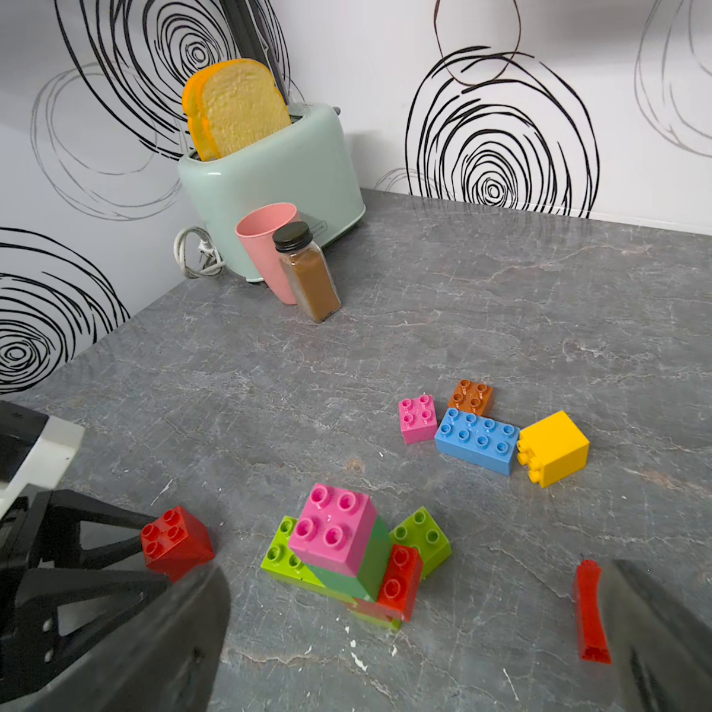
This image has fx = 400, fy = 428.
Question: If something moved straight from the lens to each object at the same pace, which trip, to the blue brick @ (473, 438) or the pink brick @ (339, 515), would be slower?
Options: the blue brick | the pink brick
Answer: the blue brick

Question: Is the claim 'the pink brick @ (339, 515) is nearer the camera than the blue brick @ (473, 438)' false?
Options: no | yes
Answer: no

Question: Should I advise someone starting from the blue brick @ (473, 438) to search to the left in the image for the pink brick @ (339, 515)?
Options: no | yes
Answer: yes

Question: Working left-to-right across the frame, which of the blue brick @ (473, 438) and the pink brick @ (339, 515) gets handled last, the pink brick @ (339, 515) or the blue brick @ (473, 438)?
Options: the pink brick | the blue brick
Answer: the blue brick

